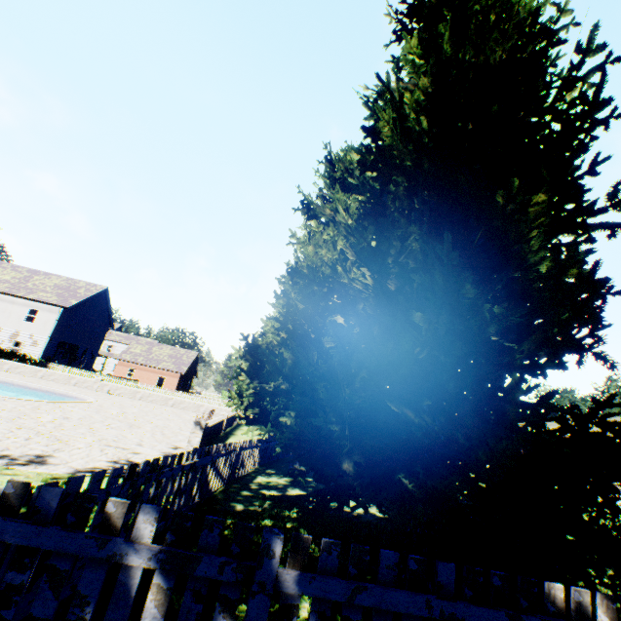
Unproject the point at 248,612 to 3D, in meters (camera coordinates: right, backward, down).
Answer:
(-0.37, -1.87, 1.81)

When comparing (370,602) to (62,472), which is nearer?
(370,602)

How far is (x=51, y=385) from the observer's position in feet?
69.8

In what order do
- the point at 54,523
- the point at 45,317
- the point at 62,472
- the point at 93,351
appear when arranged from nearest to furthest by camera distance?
the point at 54,523 < the point at 62,472 < the point at 45,317 < the point at 93,351

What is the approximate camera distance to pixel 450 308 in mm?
2858

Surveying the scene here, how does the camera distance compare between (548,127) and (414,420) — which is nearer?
(414,420)

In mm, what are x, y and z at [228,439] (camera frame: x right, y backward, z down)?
(-4033, -15452, 6360)

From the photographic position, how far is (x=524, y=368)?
9.72 ft

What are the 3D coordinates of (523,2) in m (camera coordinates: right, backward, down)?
(3.59, -5.25, -5.19)

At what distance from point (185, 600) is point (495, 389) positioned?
18.2ft

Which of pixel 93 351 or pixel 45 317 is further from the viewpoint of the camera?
pixel 93 351

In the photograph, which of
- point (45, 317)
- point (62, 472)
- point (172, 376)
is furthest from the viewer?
point (172, 376)

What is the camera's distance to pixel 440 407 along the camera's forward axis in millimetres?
3785

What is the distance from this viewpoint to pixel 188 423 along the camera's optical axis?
1744cm

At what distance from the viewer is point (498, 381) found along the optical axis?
3.23m

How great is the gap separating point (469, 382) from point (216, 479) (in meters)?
6.32

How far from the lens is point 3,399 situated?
12517 millimetres

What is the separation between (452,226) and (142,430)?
13.3m

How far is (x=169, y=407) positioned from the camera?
23822mm

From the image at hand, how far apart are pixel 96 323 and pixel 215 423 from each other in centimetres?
3542

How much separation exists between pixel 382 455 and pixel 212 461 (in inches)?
172

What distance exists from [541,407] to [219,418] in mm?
14710

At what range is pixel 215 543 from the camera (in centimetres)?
201
